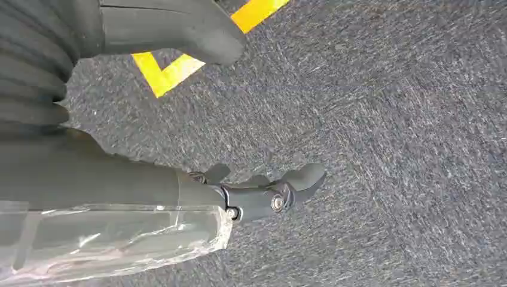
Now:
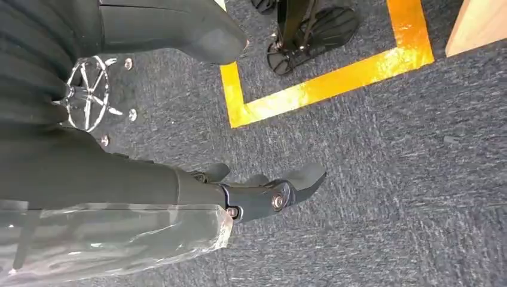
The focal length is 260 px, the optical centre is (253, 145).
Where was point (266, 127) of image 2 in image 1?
[190, 85]
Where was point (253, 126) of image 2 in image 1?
[177, 89]
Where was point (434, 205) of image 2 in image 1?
[343, 104]
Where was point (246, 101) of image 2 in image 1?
[162, 68]
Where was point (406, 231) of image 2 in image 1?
[329, 132]
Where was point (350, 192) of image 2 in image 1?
[278, 117]
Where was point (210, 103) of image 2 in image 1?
[128, 81]
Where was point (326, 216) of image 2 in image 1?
[267, 145]
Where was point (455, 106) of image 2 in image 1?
[336, 18]
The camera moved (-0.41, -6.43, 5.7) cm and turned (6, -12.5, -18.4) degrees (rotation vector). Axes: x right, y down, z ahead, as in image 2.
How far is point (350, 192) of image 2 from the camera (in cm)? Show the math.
In image 1: (278, 117)
Lens distortion: small
With the camera's turn undone = (278, 117) rotated by (-6, 12.5, 18.4) degrees = (340, 162)
Parallax in y = 162 − 192 = -30 px
Pixels from centre = 162 − 145 = 17 px
Depth = (focal length × move down − pixels from centre × move ahead) / parallax = (260 × (-6.43) − 17 × 5.7) / (-30) = (-1671.8 − 96.9) / (-30) = -1768.7 / (-30) = 59.0 cm
